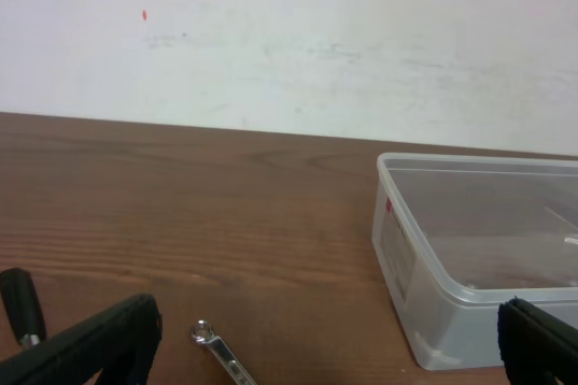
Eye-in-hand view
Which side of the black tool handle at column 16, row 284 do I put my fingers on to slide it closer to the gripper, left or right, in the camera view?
Left.
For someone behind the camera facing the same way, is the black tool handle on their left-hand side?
Yes.
